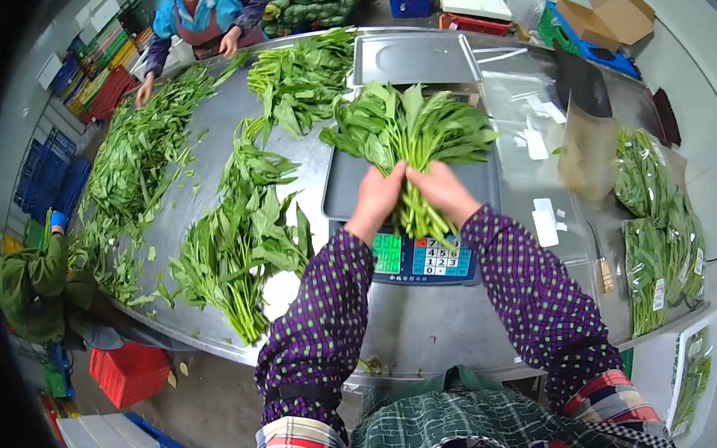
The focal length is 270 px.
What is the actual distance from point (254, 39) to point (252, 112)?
0.508 metres

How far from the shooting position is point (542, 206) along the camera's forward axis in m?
0.571

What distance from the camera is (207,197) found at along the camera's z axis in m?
0.719

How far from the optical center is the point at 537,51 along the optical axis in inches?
29.84

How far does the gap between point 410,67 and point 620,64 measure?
4.157 feet

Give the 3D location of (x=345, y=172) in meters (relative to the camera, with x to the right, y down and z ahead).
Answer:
(-0.025, -0.100, 0.524)

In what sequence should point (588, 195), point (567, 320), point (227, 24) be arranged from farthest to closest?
point (227, 24) > point (588, 195) > point (567, 320)

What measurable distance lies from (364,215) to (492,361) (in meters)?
0.429

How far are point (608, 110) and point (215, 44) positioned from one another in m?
1.620

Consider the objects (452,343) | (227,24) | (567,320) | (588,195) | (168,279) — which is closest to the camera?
(567,320)

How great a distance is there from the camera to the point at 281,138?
0.735 m

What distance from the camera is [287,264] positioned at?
0.550 meters

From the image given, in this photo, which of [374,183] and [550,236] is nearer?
[374,183]

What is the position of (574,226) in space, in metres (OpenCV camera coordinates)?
(0.564, 0.013, 0.547)

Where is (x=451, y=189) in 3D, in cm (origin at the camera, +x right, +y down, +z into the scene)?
(12.8, -4.7, 35.6)

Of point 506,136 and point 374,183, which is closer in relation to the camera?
point 374,183

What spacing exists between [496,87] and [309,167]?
0.636 m

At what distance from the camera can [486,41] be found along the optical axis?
31.08 inches

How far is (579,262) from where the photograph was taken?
0.505m

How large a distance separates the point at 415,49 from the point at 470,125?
1.206 ft

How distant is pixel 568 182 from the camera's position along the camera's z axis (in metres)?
0.582

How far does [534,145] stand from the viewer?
2.016 feet
